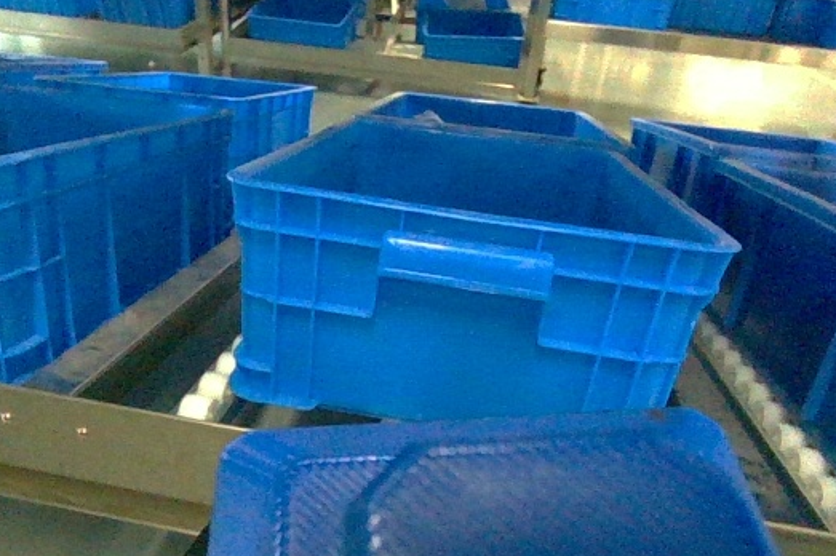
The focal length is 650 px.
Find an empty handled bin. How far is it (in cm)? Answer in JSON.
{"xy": [472, 280], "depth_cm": 39.4}
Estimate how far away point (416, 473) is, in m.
0.08
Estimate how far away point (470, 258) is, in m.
0.39
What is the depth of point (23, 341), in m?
0.46
